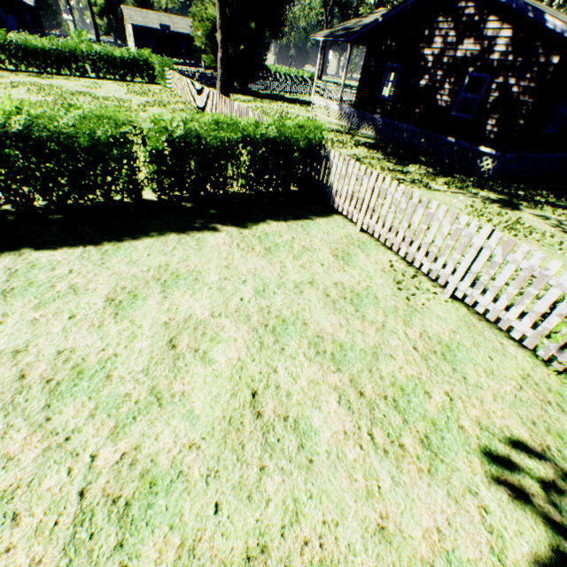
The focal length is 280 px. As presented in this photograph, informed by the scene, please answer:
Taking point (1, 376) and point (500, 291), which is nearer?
point (1, 376)

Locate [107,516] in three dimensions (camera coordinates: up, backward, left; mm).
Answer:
(-1845, -2240, 1390)

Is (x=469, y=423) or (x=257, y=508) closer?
(x=257, y=508)

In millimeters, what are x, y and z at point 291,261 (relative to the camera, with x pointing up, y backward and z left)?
(414, -5410, -144)

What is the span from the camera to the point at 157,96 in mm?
19016

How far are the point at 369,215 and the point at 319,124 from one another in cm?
303

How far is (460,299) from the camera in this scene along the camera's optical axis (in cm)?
511

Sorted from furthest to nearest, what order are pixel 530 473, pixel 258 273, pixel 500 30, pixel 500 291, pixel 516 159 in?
1. pixel 516 159
2. pixel 500 30
3. pixel 500 291
4. pixel 258 273
5. pixel 530 473

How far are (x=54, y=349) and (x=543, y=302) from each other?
6266 millimetres

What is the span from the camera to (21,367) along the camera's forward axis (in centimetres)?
312

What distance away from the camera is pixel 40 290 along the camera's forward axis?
13.3 ft

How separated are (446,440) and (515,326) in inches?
91.6

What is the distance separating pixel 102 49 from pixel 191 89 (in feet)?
39.7

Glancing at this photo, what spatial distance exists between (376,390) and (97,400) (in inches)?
122

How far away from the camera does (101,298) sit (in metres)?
4.07

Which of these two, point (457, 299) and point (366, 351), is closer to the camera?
point (366, 351)

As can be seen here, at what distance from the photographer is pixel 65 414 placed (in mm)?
2795

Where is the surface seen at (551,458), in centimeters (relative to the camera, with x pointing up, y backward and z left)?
(-188, -304, -288)

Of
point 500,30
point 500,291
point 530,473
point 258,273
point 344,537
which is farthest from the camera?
point 500,30

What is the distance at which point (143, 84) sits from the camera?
23297 mm

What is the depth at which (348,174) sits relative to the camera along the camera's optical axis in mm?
6648

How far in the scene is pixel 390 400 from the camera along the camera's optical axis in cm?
336

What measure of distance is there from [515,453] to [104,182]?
7461 millimetres
